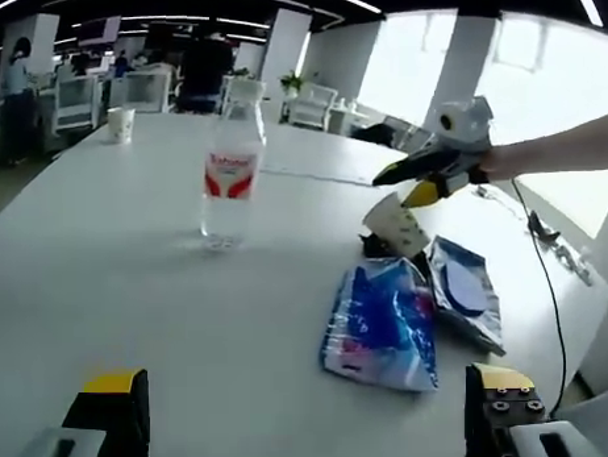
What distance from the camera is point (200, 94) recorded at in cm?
227.0

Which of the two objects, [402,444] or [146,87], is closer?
[402,444]

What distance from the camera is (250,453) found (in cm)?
12.4

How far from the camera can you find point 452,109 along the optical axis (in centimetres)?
30.9

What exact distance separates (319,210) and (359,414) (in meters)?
0.321

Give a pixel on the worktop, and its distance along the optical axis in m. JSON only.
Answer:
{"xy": [113, 310], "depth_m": 0.184}

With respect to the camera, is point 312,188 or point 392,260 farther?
point 312,188

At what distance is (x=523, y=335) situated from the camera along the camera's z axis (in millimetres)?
287

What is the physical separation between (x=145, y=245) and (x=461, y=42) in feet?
11.909

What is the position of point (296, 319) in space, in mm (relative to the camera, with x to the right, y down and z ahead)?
(-6, 79, 234)

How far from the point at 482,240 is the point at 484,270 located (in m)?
0.228

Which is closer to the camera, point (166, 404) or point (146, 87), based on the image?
point (166, 404)

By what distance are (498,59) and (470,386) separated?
3294mm

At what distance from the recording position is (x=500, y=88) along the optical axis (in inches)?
79.37

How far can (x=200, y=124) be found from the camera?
0.833 m

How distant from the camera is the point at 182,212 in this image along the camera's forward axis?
338mm

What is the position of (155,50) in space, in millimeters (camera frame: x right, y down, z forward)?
(-1559, -1966, 2244)

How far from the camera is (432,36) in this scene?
9.083 feet
